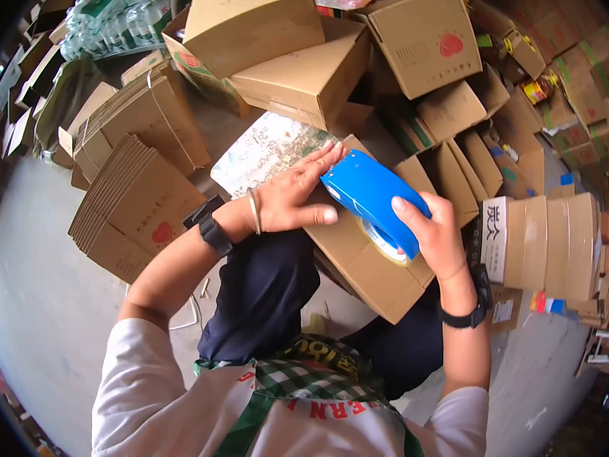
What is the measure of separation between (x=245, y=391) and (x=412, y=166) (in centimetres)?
67.9

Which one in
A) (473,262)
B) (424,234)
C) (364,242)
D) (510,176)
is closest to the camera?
(424,234)

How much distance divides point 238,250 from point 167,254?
107mm

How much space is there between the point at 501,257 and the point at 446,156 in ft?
1.20

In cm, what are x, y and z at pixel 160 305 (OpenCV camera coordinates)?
(-18.7, 10.0, 25.1)

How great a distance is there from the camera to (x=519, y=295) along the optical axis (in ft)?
1.84

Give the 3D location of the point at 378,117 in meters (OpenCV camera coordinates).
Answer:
(0.282, -0.432, 0.805)

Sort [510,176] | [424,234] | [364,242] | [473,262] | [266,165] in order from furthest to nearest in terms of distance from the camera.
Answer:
1. [510,176]
2. [473,262]
3. [266,165]
4. [364,242]
5. [424,234]

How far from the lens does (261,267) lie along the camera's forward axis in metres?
0.31

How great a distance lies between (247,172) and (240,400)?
0.50 meters

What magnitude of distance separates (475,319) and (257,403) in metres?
0.26

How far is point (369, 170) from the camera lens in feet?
0.86

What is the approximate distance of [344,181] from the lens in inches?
10.45

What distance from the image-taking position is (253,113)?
0.79 m

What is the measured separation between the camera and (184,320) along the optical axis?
704 mm

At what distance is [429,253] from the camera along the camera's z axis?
229mm

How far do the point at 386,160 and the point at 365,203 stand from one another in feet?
2.26

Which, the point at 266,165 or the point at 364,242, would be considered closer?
the point at 364,242

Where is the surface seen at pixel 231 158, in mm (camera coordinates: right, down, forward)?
(-191, -179, 570)

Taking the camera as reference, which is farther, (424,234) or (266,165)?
(266,165)

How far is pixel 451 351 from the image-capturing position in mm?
249

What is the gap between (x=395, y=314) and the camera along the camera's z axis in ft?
1.08
